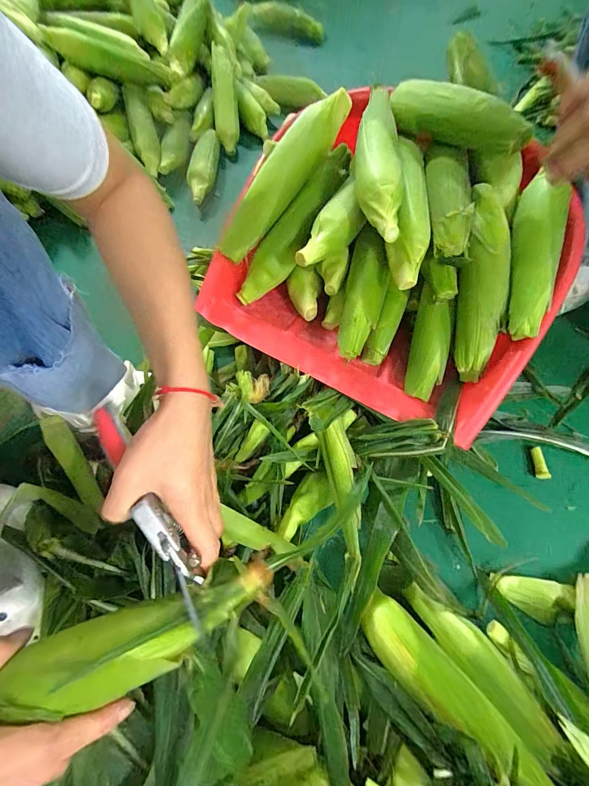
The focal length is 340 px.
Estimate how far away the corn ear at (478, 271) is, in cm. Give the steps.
Edges: (489, 184), (473, 383)
Actual span ≈ 25.6 cm
Span in the image = √((489 − 473)² + (383 − 184)²) = 200 px
Distance = focal length × actual span / span in the image = 340 × 25.6 / 200 = 43.5 cm
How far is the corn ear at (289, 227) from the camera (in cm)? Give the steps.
Edges: (340, 144), (248, 304)
Actual span ≈ 25.8 cm
Span in the image = √((340 − 248)² + (304 − 144)²) = 185 px
Distance = focal length × actual span / span in the image = 340 × 25.8 / 185 = 47.4 cm
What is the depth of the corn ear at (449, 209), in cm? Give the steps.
Edges: (444, 146), (456, 257)
Actual span ≈ 13.6 cm
Span in the image = √((456 − 444)² + (257 − 146)²) = 112 px
Distance = focal length × actual span / span in the image = 340 × 13.6 / 112 = 41.3 cm
